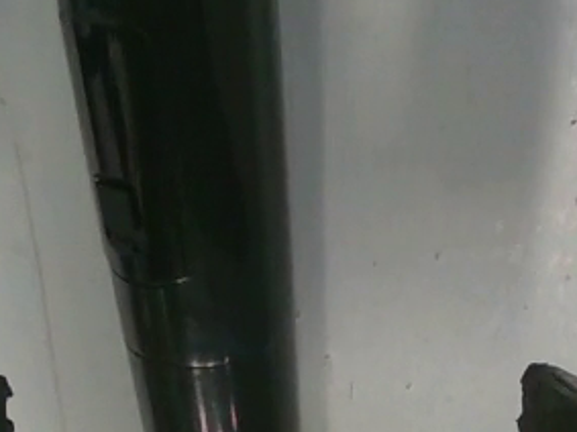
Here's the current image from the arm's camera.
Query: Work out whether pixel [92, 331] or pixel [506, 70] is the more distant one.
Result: pixel [92, 331]
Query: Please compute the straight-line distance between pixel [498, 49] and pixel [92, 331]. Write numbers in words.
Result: eleven centimetres
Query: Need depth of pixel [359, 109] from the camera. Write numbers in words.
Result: eighteen centimetres
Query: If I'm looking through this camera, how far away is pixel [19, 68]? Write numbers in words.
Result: eighteen centimetres
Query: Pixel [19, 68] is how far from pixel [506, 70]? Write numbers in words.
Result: ten centimetres
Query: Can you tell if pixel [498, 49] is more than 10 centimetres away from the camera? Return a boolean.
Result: true
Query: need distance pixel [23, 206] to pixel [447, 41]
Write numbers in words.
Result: ten centimetres
